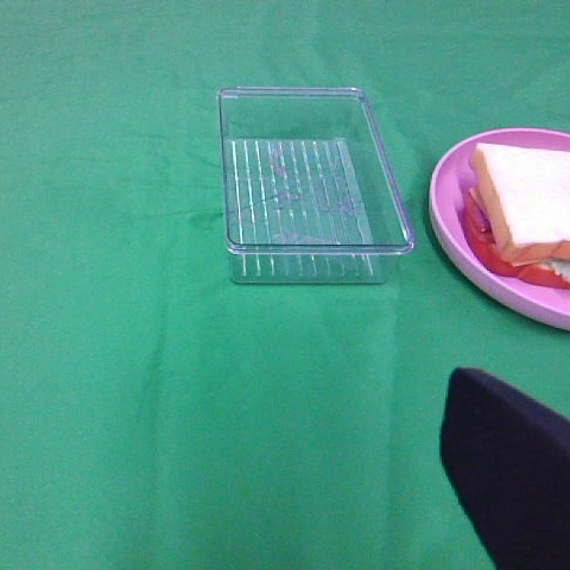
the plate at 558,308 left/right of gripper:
Right
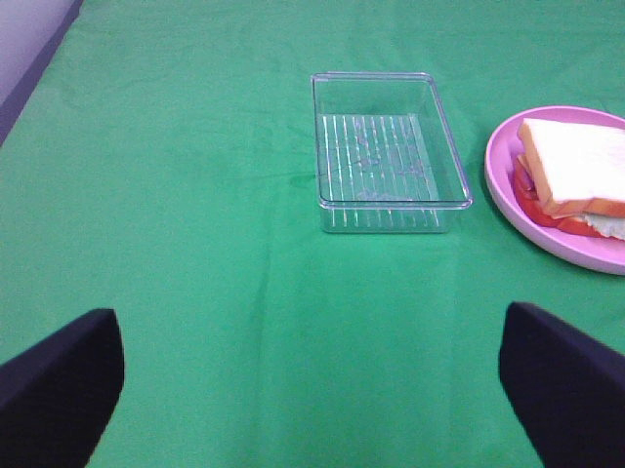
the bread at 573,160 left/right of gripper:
Right
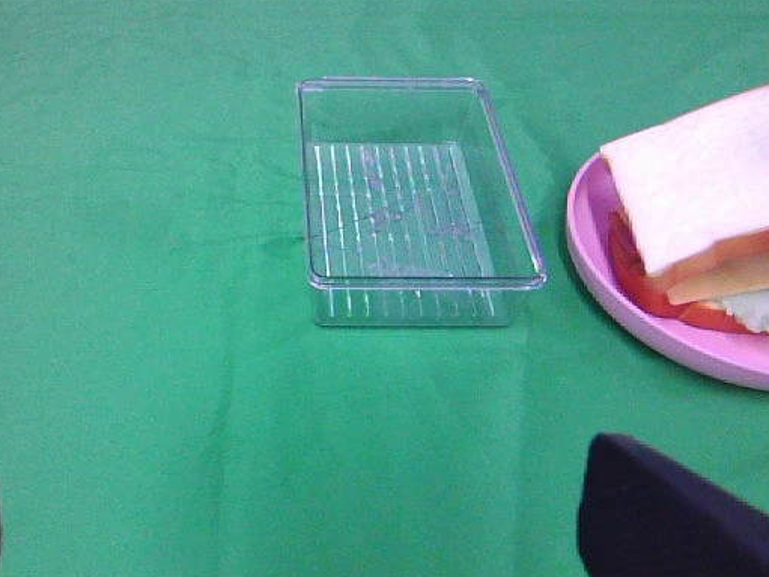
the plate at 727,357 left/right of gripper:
Right
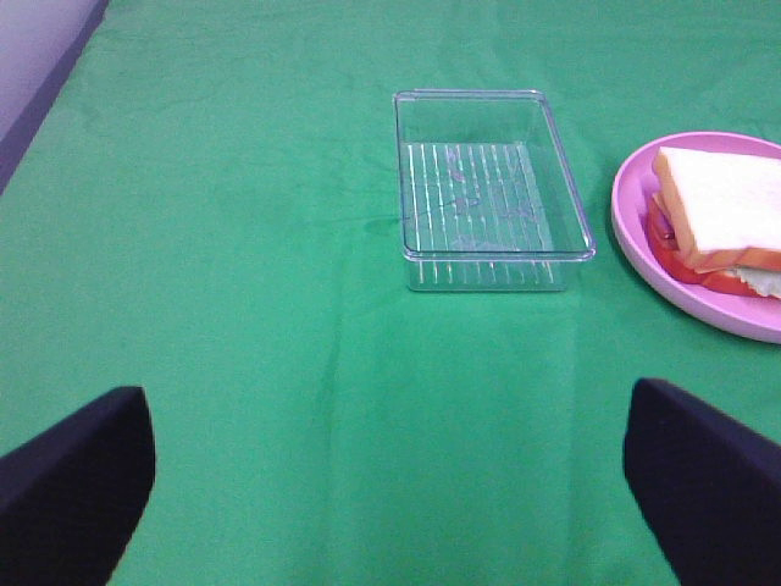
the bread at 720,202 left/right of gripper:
Right
